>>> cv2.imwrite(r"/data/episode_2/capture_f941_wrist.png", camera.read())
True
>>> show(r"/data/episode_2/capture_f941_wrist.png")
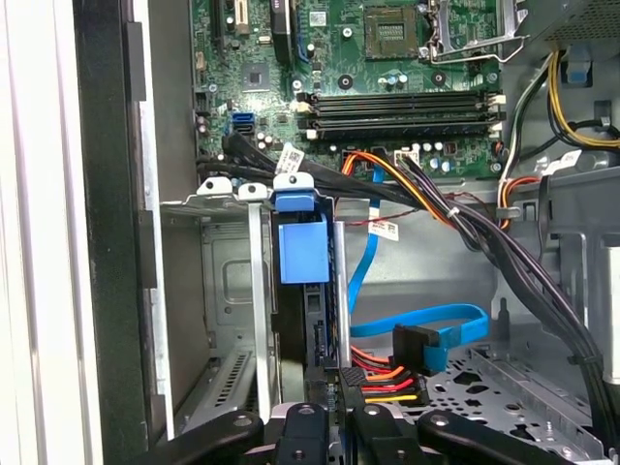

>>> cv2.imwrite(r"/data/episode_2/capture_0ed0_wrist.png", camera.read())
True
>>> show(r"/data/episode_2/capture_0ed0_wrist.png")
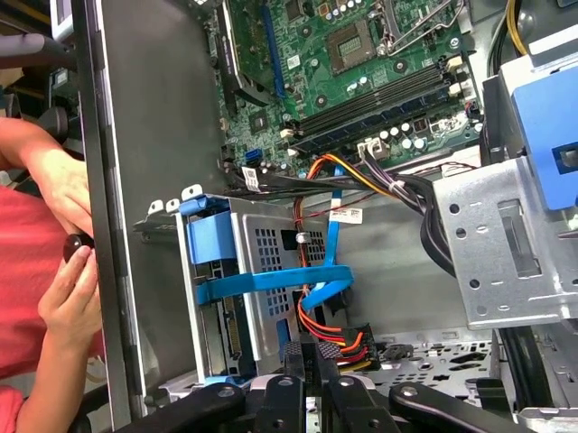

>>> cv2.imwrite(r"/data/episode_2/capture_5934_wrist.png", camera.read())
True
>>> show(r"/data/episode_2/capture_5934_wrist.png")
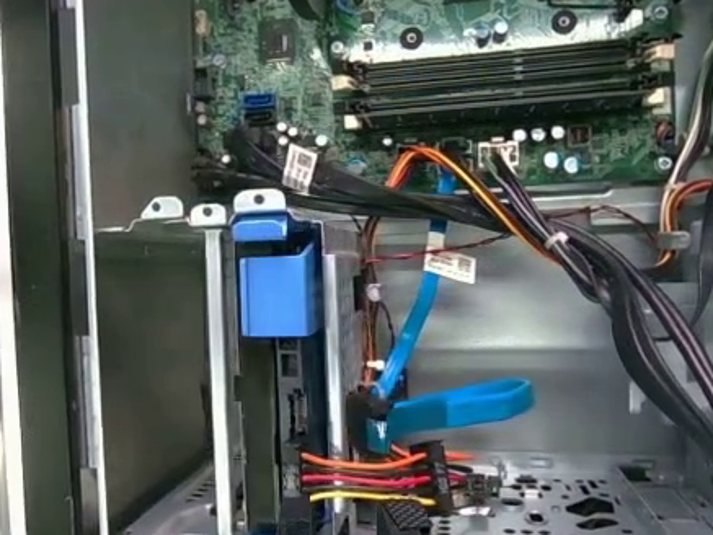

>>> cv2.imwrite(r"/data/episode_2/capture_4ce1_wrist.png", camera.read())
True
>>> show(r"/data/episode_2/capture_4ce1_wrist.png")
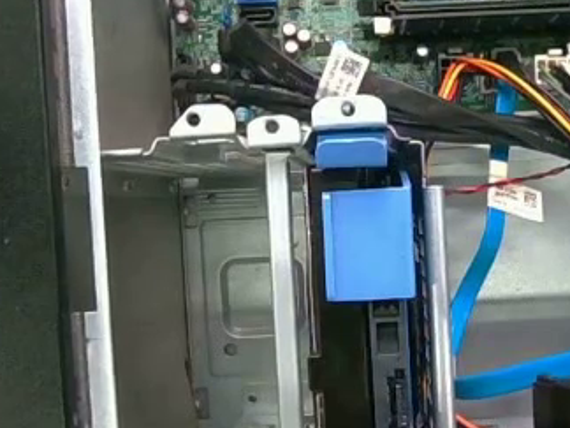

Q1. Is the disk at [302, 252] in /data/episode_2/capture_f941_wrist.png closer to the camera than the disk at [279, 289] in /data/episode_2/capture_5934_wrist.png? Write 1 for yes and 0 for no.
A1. 1

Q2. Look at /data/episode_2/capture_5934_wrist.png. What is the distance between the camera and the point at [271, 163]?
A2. 288 mm

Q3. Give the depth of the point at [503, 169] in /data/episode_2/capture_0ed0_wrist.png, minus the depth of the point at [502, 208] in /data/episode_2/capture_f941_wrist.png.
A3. -155 mm

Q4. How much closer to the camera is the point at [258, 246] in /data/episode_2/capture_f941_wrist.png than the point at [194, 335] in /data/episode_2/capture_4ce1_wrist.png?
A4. 152 mm

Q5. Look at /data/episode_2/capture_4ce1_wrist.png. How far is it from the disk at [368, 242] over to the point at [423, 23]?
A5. 149 mm

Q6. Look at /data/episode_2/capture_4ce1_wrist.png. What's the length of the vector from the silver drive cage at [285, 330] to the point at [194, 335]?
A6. 161 mm

